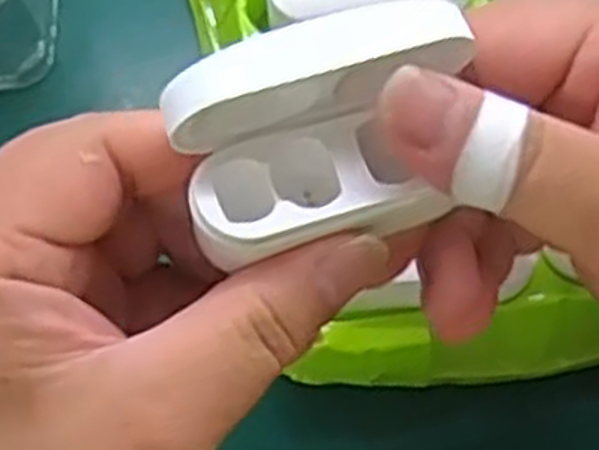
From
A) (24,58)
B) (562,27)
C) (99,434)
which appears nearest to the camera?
(99,434)

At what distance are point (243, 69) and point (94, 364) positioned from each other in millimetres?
65

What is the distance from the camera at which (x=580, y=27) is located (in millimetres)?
226

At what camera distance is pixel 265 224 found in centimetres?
21.3

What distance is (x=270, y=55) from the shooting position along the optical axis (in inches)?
8.37

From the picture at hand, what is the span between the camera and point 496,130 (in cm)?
20.7

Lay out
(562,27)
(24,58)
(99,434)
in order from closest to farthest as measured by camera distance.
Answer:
1. (99,434)
2. (562,27)
3. (24,58)

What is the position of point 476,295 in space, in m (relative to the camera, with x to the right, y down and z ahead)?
(0.043, 0.017, 0.255)

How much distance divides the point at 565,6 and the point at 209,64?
8.0 centimetres

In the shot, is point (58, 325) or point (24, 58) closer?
point (58, 325)

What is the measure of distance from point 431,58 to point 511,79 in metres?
0.022

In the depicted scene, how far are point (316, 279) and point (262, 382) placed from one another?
24 millimetres

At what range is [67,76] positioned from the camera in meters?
0.378

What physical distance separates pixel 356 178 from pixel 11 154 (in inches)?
2.75

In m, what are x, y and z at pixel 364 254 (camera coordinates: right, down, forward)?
(0.014, 0.006, 0.219)

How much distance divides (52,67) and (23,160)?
16.9cm

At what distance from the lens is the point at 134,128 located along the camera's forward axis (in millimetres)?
219

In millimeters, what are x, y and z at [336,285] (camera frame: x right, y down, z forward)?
(8, 13, 219)

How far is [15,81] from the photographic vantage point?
362 millimetres

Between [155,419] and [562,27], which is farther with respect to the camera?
[562,27]

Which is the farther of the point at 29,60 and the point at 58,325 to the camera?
the point at 29,60

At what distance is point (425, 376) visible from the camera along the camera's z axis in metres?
0.323

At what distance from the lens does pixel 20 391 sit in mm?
198
